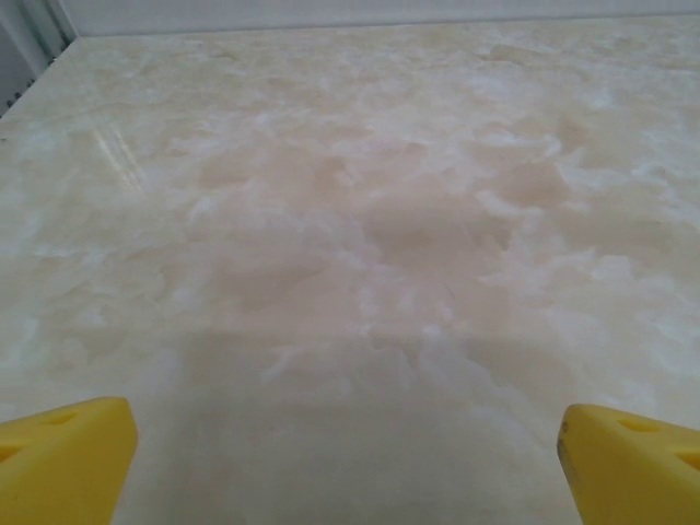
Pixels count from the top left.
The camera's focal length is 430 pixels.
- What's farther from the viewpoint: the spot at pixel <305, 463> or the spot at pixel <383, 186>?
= spot at pixel <383, 186>
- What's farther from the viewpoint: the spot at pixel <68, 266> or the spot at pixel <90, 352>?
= spot at pixel <68, 266>
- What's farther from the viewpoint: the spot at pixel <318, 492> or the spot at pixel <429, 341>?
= spot at pixel <429, 341>
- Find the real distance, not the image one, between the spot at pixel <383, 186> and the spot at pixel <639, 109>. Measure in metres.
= 0.174
